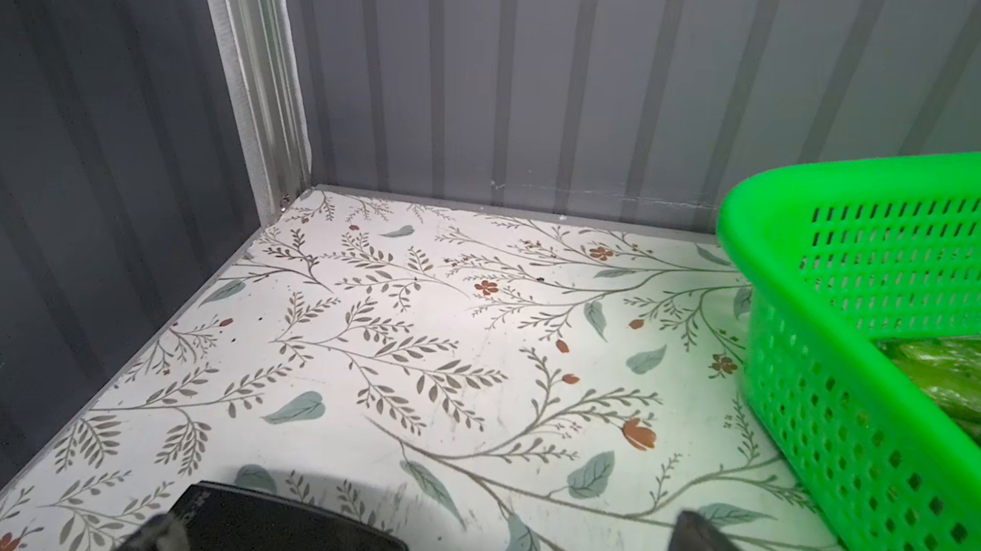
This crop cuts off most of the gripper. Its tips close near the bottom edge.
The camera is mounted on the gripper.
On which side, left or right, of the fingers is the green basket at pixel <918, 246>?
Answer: Right
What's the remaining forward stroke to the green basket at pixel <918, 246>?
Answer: 163 millimeters
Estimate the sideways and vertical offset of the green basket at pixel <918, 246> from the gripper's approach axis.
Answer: Right: 252 millimeters, down: 22 millimeters
